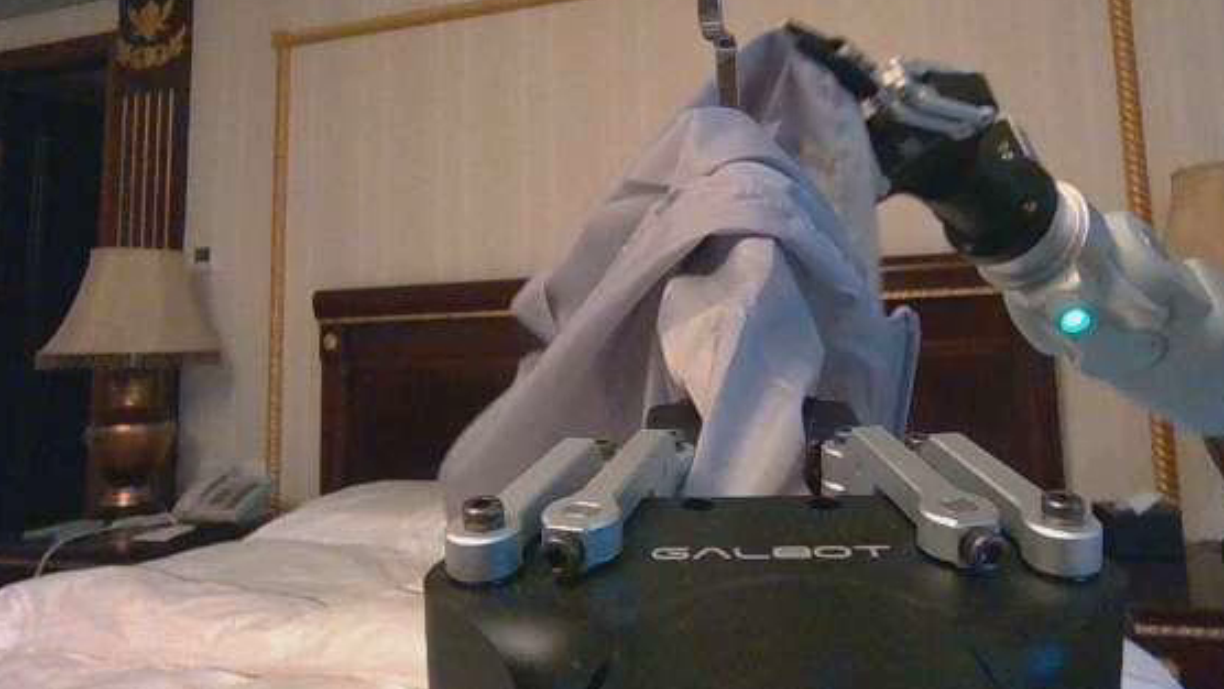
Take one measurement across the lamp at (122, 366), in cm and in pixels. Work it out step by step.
Real span ~ 59.2 cm
Opposite edges: (88, 456), (168, 249)
Span in pixels = sqrt((168 - 88)**2 + (456 - 249)**2) = 222 px
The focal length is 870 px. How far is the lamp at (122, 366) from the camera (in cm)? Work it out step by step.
Distance = focal length * real span / span in pixels = 870 * 59.2 / 222 = 232.0 cm
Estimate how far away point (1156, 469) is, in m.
1.821
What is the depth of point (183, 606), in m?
1.316
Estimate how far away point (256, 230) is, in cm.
262.4
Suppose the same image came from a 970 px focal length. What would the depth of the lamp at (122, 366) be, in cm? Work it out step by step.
Distance = focal length * real span / span in pixels = 970 * 59.2 / 222 = 258.7 cm
